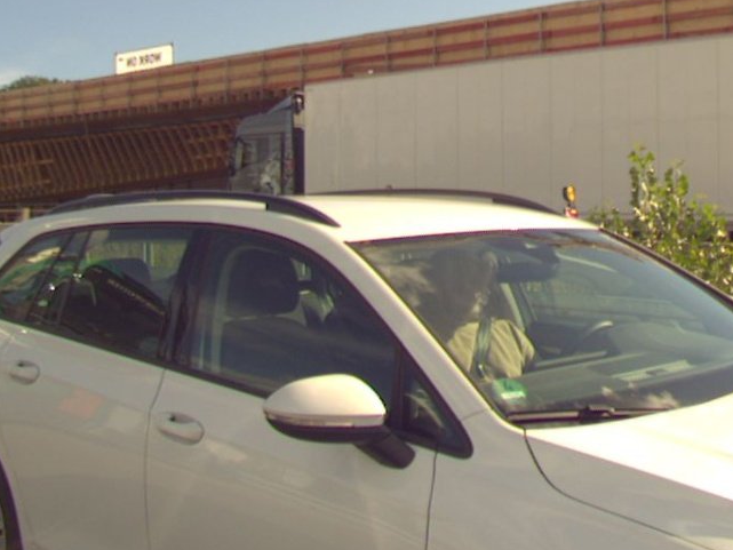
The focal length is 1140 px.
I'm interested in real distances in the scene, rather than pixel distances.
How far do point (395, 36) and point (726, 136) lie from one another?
15.0 metres

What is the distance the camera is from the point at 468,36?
3000 cm

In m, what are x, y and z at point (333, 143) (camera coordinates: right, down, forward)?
(-0.73, -3.01, 26.78)

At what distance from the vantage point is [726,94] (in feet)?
60.3

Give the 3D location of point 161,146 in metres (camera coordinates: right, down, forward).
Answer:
(-7.50, -4.68, 43.19)

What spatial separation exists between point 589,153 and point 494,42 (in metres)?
9.63

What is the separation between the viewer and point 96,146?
46.1 m

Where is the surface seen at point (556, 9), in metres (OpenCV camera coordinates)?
(4.79, -6.46, 27.91)

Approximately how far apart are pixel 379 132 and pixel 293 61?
11.0m

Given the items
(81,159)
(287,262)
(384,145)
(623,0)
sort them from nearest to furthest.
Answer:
(287,262)
(384,145)
(623,0)
(81,159)

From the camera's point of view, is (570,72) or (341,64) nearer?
(570,72)

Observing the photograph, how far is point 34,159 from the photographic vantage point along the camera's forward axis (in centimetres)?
4964

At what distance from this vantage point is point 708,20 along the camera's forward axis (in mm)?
24927

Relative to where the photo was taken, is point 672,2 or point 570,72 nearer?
point 570,72

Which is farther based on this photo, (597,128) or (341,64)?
(341,64)

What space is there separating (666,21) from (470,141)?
6.37 m

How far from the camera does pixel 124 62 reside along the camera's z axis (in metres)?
41.3

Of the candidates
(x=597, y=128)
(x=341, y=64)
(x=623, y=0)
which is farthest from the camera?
(x=341, y=64)

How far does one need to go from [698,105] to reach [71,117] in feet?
98.0

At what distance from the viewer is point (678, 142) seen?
19137 millimetres

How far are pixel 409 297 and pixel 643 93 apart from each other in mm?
16232

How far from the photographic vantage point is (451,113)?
23120mm

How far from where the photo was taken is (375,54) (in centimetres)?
3242
